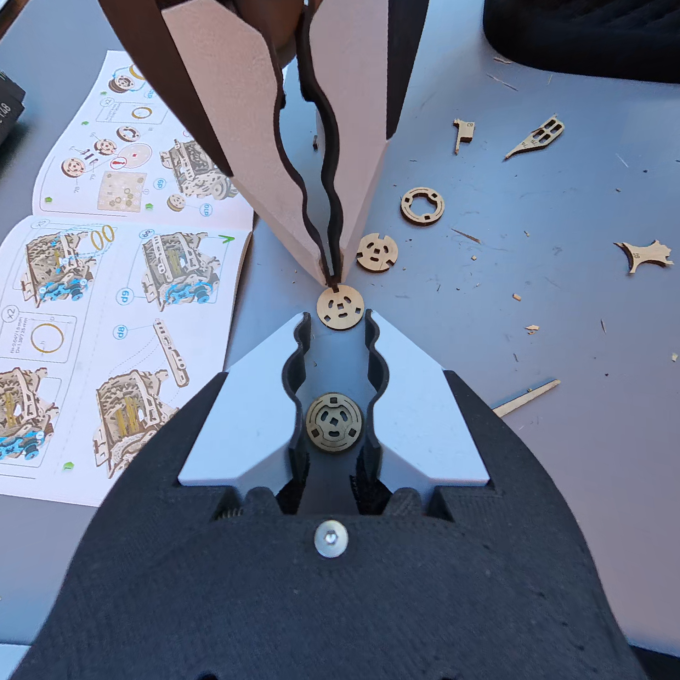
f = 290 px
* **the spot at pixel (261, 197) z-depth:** 11 cm.
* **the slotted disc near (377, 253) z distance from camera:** 17 cm.
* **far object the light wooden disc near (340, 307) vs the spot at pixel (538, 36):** The spot at pixel (538, 36).
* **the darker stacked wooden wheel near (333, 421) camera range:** 14 cm.
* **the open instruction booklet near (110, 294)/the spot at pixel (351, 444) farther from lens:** The open instruction booklet near (110, 294).
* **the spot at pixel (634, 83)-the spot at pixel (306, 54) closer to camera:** The spot at pixel (306, 54).
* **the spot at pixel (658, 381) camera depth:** 14 cm.
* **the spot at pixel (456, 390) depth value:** 9 cm.
